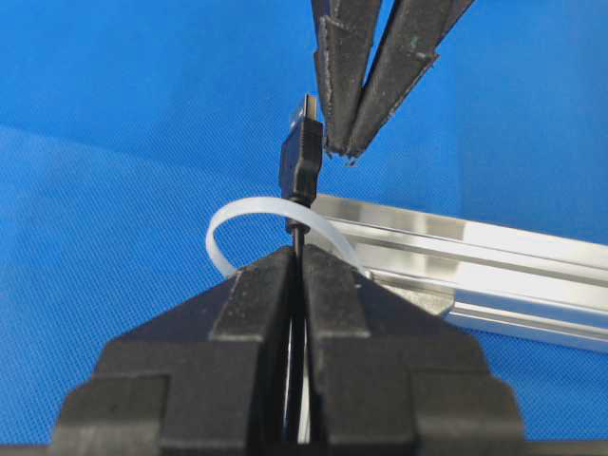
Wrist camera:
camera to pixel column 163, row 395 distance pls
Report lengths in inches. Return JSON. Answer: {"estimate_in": 3.1}
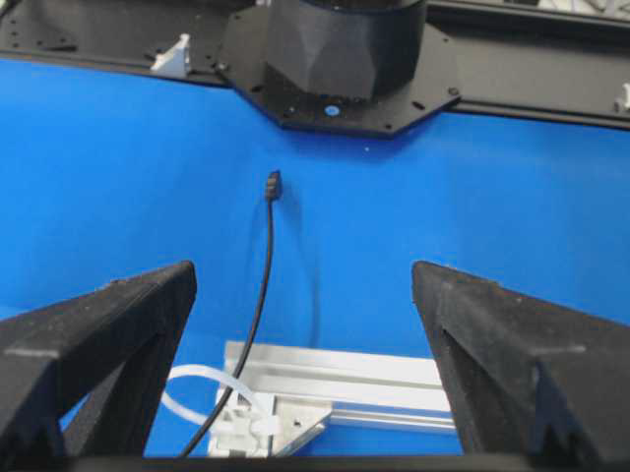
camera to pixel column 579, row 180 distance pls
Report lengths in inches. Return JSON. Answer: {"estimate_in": 19.1}
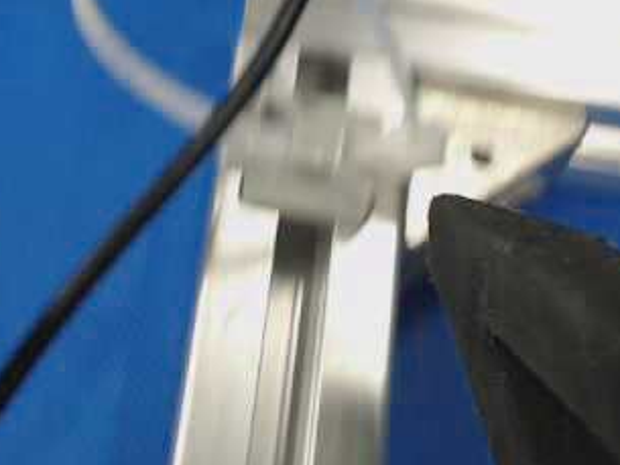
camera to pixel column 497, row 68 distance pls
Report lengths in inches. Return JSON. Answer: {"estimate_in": 8.3}
